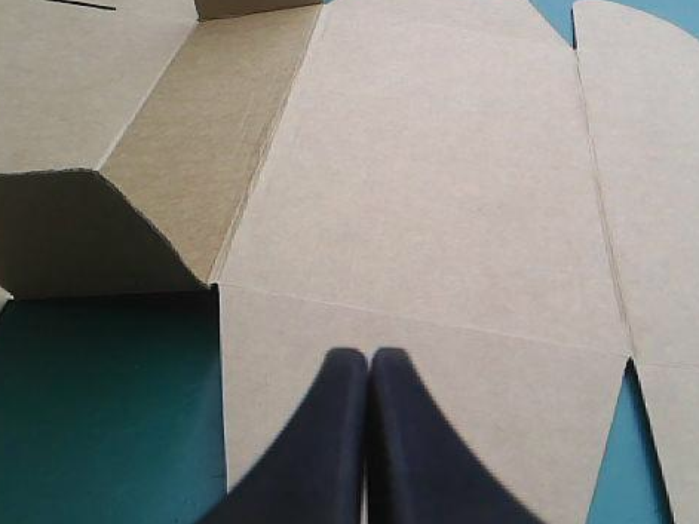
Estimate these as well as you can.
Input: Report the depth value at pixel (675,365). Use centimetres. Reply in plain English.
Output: In this image, the depth of pixel (675,365) is roughly 32.3 cm.
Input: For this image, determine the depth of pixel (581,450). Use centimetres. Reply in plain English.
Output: The range from the camera to pixel (581,450) is 29.4 cm.
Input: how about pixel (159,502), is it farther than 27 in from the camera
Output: no
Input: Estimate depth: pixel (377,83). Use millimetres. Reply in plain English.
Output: Pixel (377,83) appears at a camera distance of 477 mm.
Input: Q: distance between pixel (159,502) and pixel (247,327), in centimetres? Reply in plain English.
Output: The distance separating pixel (159,502) and pixel (247,327) is roughly 8.2 cm.
